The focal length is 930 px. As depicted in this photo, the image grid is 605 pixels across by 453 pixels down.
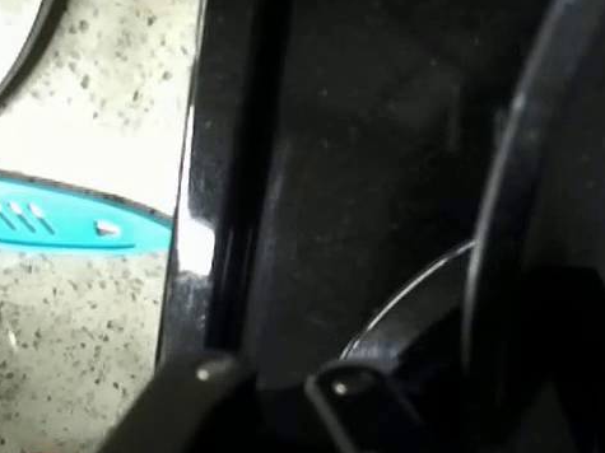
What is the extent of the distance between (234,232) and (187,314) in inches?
1.12

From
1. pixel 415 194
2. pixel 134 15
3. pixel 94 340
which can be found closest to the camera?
pixel 415 194

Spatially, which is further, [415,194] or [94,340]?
[94,340]

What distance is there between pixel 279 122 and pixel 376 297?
0.056 m

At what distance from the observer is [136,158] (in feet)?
1.066

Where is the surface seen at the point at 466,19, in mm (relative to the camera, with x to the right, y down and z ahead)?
(41, -51, 231)

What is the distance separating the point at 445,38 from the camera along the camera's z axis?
0.234m

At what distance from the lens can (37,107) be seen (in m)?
0.332

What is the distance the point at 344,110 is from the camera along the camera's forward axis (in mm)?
246

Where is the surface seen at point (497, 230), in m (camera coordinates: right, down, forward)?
(0.030, 0.001, 0.140)

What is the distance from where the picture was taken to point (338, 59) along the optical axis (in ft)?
0.794

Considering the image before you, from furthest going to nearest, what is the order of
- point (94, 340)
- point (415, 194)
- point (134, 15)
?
point (94, 340)
point (134, 15)
point (415, 194)

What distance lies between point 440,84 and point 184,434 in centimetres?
14.8

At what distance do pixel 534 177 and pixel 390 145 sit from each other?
0.361 feet

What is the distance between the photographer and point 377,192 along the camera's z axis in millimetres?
251

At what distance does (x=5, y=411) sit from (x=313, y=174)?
0.193 meters

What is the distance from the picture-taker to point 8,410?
376mm

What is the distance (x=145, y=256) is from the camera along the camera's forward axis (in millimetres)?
335

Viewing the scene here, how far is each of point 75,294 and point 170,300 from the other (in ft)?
0.304

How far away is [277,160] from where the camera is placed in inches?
10.05

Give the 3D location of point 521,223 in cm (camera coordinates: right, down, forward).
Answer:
(3.3, 0.0, 14.0)
